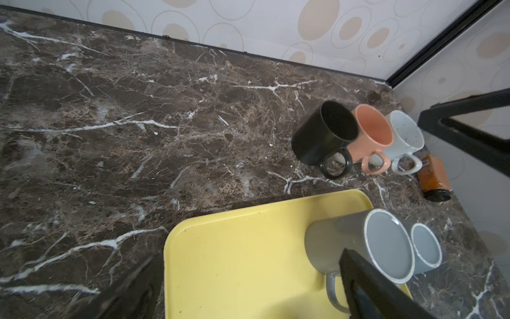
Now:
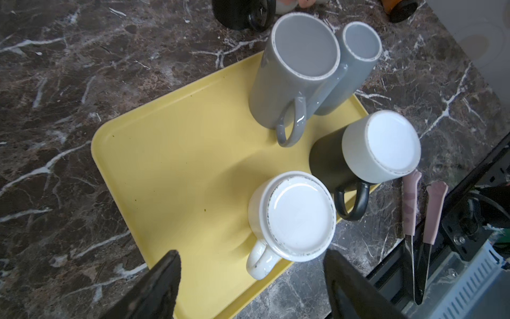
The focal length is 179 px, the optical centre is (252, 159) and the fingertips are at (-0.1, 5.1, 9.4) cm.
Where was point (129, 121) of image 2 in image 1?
[203, 222]
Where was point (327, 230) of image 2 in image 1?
out of view
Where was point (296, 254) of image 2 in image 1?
out of view
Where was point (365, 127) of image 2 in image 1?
out of view
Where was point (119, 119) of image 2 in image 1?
[197, 218]
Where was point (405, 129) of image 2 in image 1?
out of view
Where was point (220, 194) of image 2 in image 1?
out of view
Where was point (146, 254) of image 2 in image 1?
out of view
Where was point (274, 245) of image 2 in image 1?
out of view
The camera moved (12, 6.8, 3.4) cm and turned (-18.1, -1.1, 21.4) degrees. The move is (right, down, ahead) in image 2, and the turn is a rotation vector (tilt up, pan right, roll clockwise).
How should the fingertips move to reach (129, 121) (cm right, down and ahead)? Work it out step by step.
In image 1: (203, 222)
Lens distortion: small
Corrected for the turn = (203, 222) rotated by (18.1, 1.1, -21.4) degrees = (224, 176)
Disparity in x = 224 - 129 = 95 px
Pixels from centre = 224 - 252 = -28 px
Depth = (focal length · move right - pixels from centre · move ahead) / disparity = (179 · 12 - (-28) · 3.4) / 95 = (2148 - (-95.2)) / 95 = 2243.2 / 95 = 23.6 cm
Right of the camera ≈ -16.4 cm
Down from the camera ≈ -4.8 cm
Offset = (right, down, depth) - fingertips = (-16.4, -4.8, 23.6) - (-0.1, 5.1, 9.4) = (-16.3, -9.9, 14.2) cm
Between the fingers? no
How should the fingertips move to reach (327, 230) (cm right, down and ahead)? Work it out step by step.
In image 1: out of view, so can't triangulate
Depth by eye ≈ 17.5 cm
Right of the camera ≈ 7.3 cm
Down from the camera ≈ 6.5 cm
Offset = (right, down, depth) - fingertips = (7.3, 6.5, 17.5) - (-0.1, 5.1, 9.4) = (7.4, 1.4, 8.1) cm
Between the fingers? no
